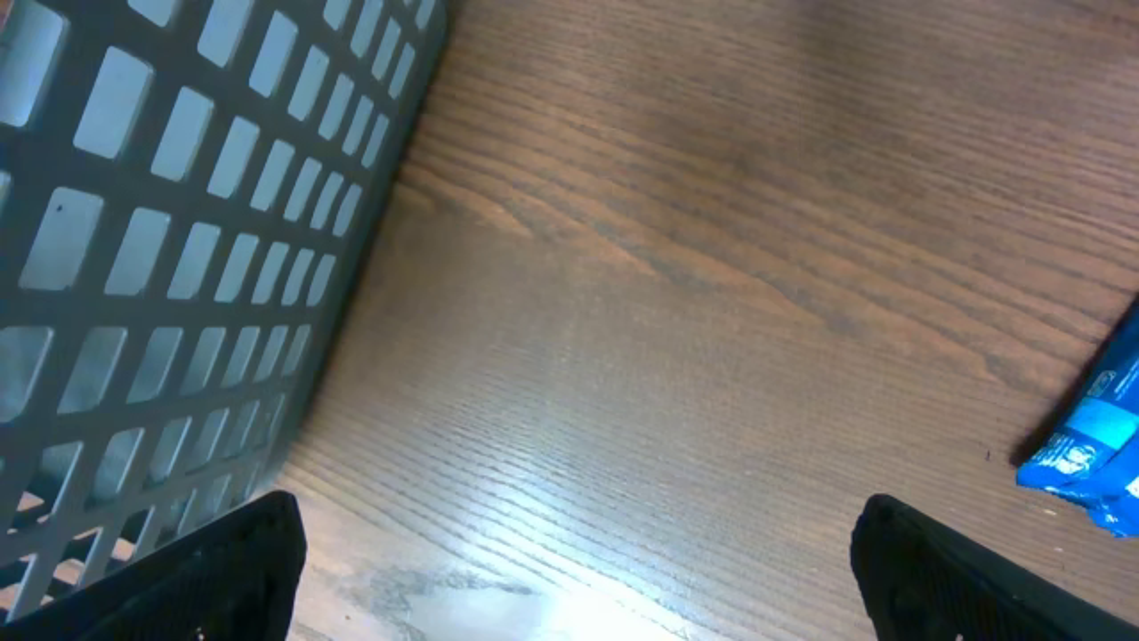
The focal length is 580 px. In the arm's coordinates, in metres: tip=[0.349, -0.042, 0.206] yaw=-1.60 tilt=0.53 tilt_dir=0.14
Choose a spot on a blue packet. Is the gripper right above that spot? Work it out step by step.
Blue packet: pixel (1081, 469)
Going straight down, the gripper lands at: (612, 410)
Error right in the image: about 0.218 m
Error up in the image: about -0.021 m
Image right, in the arm's axes = (cos(yaw), sin(yaw)) = (cos(-1.60), sin(-1.60)) = (-0.029, -1.000)
Image up, in the arm's axes = (-sin(yaw), cos(yaw)) = (1.000, -0.029)
Move = error right * image right + error up * image up = 0.218 * (-0.029, -1.000) + (-0.021) * (1.000, -0.029) = (-0.027, -0.217) m
New position = tip + move = (0.349, -0.042) + (-0.027, -0.217) = (0.322, -0.259) m
Distance to move = sqrt((-0.027)^2 + (-0.217)^2) = 0.219 m
Lined up (within 0.02 m)? 0.219 >= 0.02, so no
